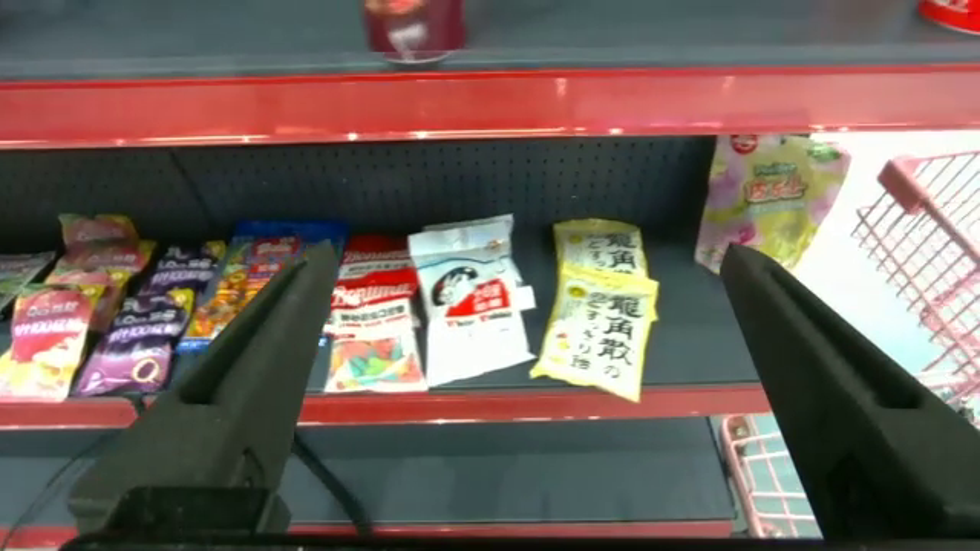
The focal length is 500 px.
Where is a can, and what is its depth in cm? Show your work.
Position in the image: (417, 29)
Edge pixels: (368, 32), (464, 32)
Apparent size = 464 - 368 = 96 px
True size: about 6.0 cm
Depth = focal length * true size / apparent size = 500 * 6.0 / 96 = 31.2 cm
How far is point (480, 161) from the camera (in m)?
0.726
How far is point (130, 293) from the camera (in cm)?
73.9
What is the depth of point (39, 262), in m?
0.782
